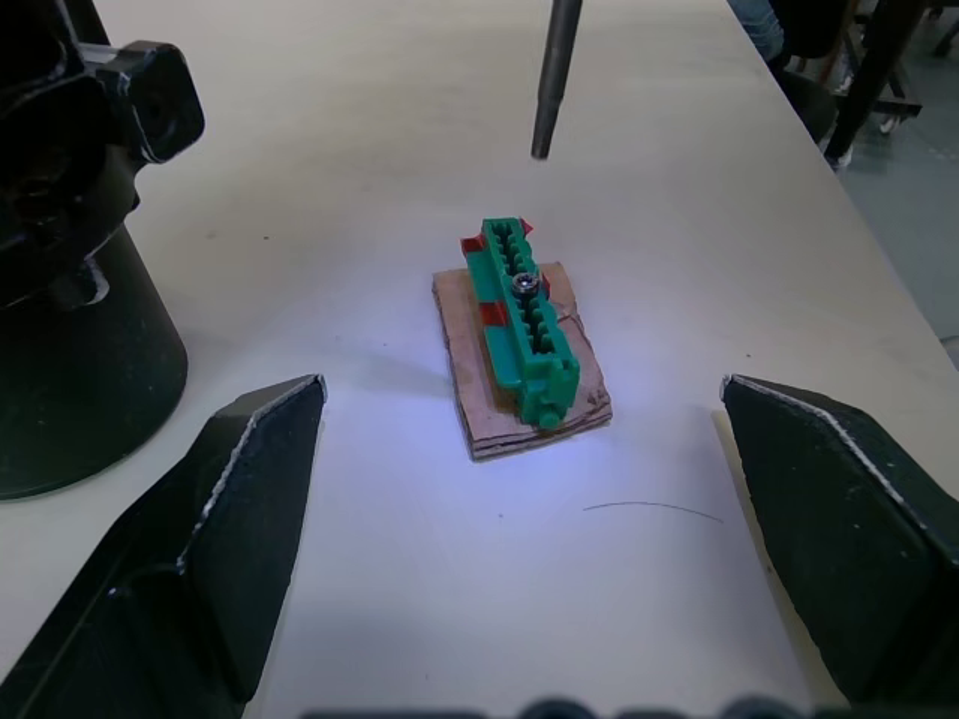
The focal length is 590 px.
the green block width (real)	1.4 centimeters
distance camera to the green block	10.1 centimeters
